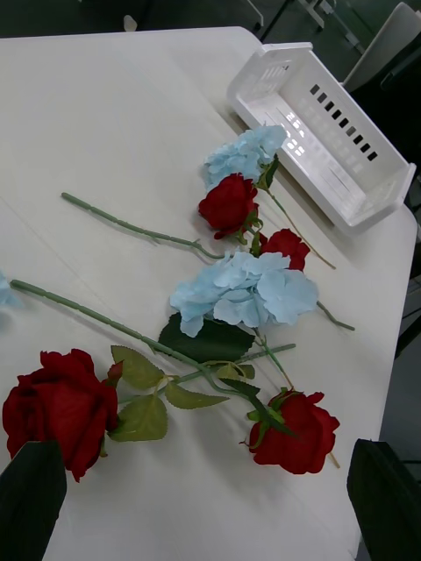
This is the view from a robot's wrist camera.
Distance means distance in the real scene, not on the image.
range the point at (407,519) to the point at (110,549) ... 0.258 m
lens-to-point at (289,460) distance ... 0.323 m
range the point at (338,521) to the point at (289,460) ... 0.125 m
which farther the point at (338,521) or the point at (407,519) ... The point at (338,521)
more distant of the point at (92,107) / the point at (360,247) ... The point at (360,247)
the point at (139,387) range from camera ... 0.303 m
